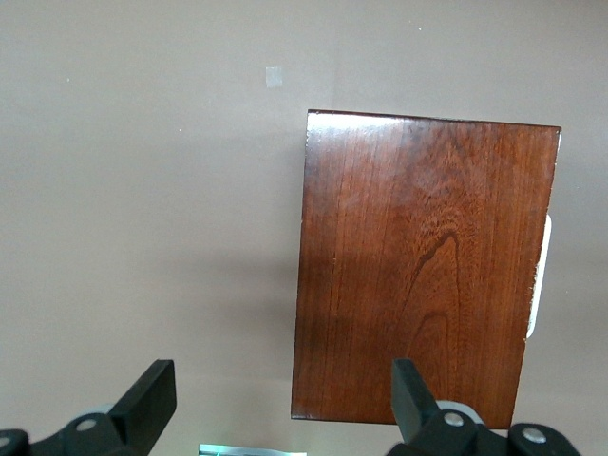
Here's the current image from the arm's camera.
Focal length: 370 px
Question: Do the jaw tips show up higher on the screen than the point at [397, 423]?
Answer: yes

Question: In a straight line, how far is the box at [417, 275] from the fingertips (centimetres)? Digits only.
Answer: 26.1

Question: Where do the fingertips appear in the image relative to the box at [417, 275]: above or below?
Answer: below

